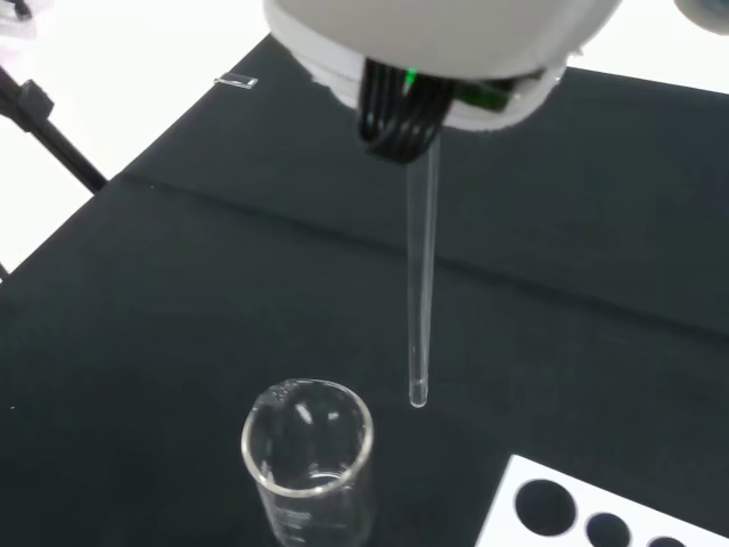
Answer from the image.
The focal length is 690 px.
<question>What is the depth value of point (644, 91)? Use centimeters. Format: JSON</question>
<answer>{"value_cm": 75.0}</answer>
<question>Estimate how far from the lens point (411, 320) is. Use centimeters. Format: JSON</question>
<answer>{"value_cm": 53.5}</answer>
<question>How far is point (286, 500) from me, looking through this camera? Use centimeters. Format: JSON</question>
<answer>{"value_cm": 35.9}</answer>
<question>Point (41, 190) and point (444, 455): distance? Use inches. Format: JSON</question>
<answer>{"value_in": 19.6}</answer>
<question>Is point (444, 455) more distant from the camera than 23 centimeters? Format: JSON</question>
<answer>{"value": true}</answer>
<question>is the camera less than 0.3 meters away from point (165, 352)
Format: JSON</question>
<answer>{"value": false}</answer>
